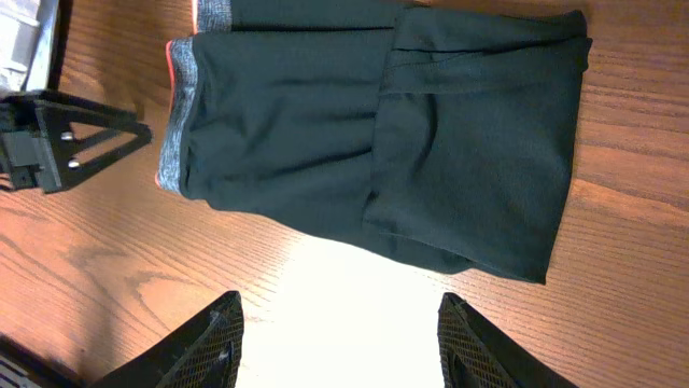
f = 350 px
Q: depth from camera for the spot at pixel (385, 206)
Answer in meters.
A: 0.266
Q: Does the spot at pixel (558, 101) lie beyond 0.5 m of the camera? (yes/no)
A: No.
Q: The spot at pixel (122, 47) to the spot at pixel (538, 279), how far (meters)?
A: 0.474
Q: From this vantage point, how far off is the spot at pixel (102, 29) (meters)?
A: 0.396
